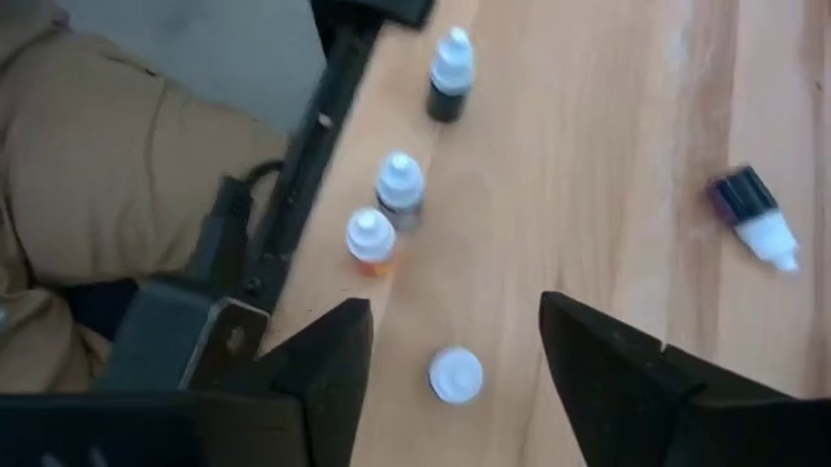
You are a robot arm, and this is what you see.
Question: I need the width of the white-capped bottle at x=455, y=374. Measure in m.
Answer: approximately 0.02 m

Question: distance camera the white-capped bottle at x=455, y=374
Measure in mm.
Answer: approximately 132 mm

